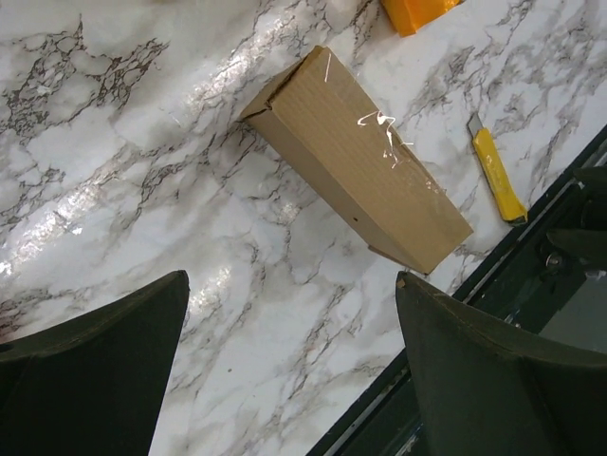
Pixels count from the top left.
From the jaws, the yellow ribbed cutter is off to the right as seen in the photo.
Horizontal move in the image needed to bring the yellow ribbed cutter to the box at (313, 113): left.
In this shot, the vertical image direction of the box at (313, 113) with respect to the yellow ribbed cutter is up.
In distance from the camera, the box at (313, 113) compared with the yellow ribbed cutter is closer.
